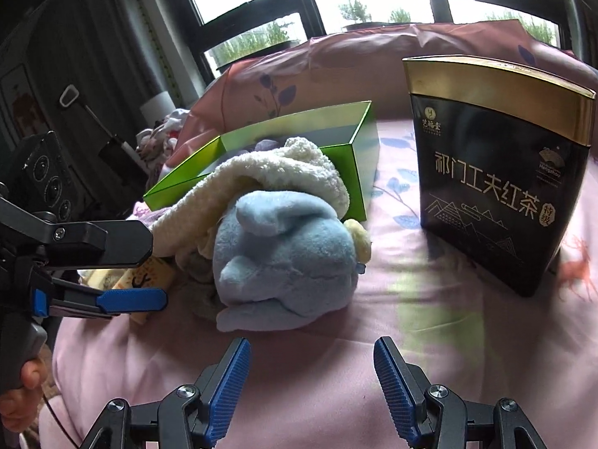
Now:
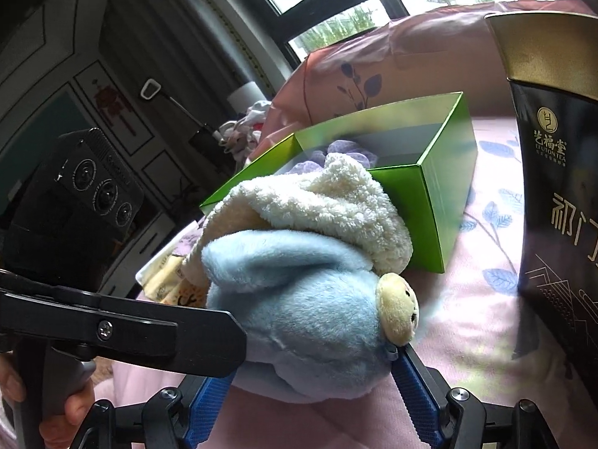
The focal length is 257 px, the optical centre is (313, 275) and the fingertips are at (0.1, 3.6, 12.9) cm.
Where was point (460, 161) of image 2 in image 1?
[369, 152]
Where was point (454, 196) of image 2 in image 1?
[366, 174]
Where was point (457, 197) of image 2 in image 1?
[368, 175]
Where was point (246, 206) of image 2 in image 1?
[233, 176]
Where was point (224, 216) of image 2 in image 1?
[208, 188]
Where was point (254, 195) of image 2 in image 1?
[251, 160]
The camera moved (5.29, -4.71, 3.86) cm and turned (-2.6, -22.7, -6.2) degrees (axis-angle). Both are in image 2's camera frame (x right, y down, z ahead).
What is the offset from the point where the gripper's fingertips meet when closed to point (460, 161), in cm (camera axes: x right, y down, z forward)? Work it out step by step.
Match in image 1: (369, 152)
Lens distortion: too large to triangulate
Depth ≈ 15.8 cm
Right of the camera ≈ 11.2 cm
Down from the camera ≈ -8.7 cm
From the fingertips = (right, down, depth) - fingertips = (11.2, -8.7, 15.8) - (0.1, 3.6, 12.9) = (11.1, -12.3, 2.9) cm
Between the fingers? no
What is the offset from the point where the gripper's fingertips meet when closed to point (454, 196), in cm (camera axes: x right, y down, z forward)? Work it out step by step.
Match in image 1: (366, 174)
Lens distortion: too large to triangulate
Depth ≈ 14.7 cm
Right of the camera ≈ 9.5 cm
Down from the camera ≈ -5.3 cm
From the fingertips = (right, down, depth) - fingertips = (9.5, -5.3, 14.7) - (0.1, 3.6, 12.9) = (9.4, -8.9, 1.8) cm
Between the fingers? no
